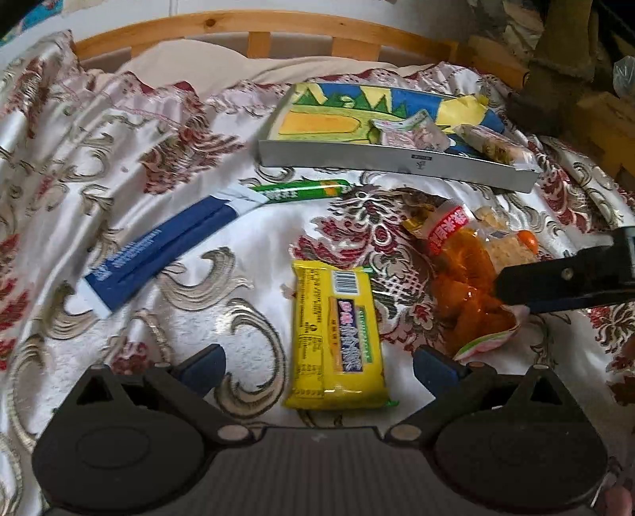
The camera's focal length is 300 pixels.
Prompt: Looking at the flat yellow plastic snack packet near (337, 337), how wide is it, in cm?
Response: 5.2 centimetres.

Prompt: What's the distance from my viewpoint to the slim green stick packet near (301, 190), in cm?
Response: 27.0 centimetres.

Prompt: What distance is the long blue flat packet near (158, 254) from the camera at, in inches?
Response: 7.3 inches.

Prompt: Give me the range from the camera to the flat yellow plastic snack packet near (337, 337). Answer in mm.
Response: 168 millimetres.

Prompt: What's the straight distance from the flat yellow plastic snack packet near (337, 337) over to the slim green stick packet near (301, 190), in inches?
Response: 6.2 inches.

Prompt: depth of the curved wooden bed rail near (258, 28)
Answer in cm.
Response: 44.5 centimetres.

